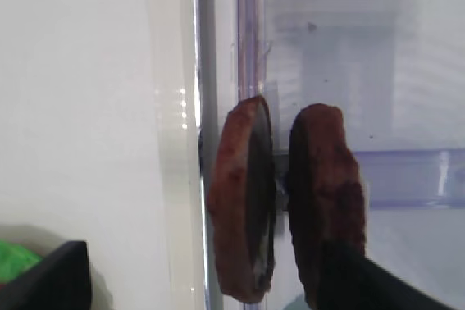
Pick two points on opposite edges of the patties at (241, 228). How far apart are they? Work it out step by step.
True span ≈ 8.3 cm
Edge pixels: (241, 102), (241, 302)
Span in pixels = 302 - 102 = 200 px
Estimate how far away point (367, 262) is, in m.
0.10
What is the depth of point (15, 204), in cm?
24.6
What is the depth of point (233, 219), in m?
0.14
